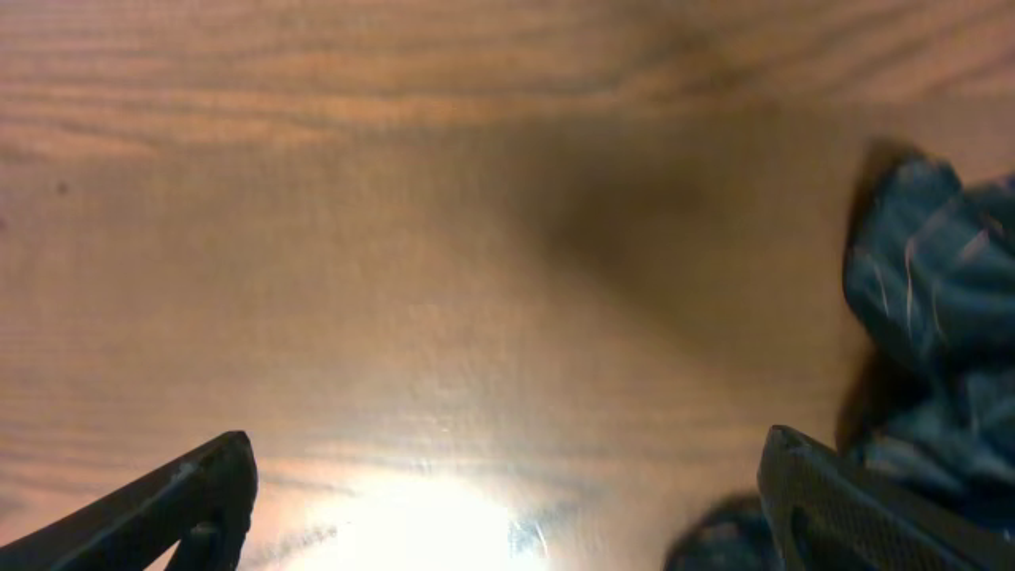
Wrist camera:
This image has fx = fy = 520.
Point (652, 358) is 0 mm above the table.
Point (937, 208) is 15 mm above the table.
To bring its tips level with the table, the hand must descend 145 mm.
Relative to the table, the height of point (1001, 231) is 15 mm.
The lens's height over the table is 244 mm.
